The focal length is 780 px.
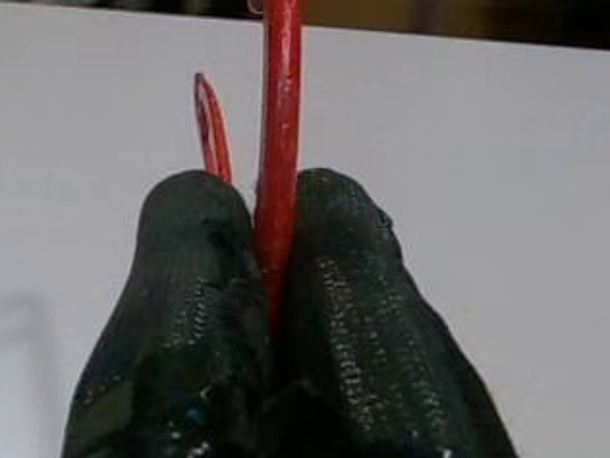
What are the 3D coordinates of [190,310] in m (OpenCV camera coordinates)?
(-0.010, 0.007, 0.066)

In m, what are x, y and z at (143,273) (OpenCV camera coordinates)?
(-0.015, 0.004, 0.072)

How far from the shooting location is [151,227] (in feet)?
0.261

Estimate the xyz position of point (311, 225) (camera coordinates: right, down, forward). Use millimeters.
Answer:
(0, 0, 80)

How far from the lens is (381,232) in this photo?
8.1 centimetres

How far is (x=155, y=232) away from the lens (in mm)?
78

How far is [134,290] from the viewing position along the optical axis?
0.233 ft

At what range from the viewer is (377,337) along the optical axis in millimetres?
67

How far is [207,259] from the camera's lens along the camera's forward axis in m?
0.072

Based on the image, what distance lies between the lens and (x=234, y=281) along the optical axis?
0.070m

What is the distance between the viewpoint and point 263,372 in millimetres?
66

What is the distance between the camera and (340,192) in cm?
8.5
